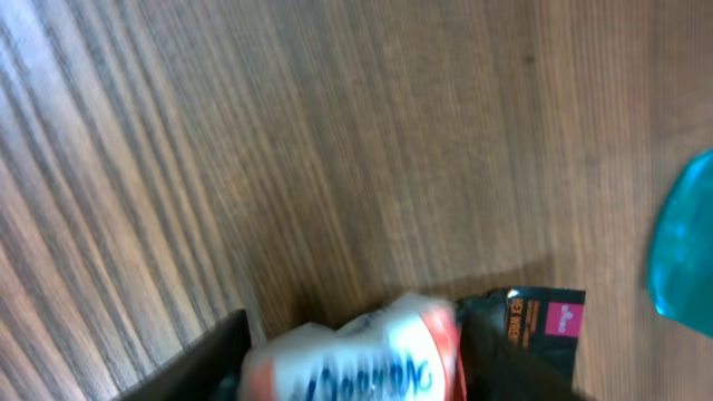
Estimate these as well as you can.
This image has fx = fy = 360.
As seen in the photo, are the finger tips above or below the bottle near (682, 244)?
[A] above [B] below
[B]
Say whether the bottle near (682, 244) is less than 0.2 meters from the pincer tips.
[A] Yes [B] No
[A]
